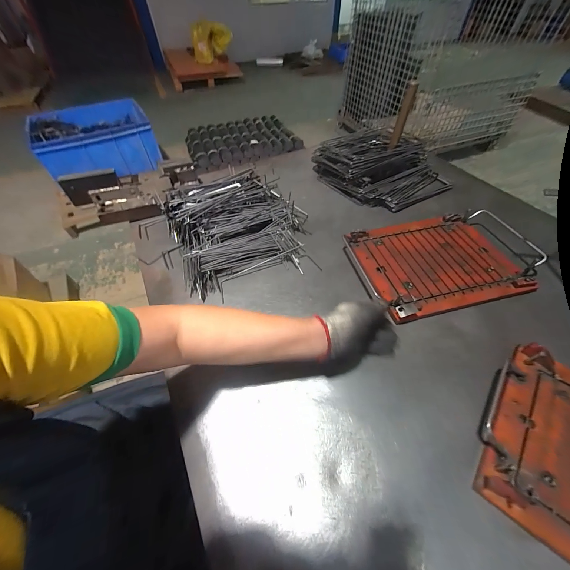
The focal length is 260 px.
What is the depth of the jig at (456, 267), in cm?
55.6
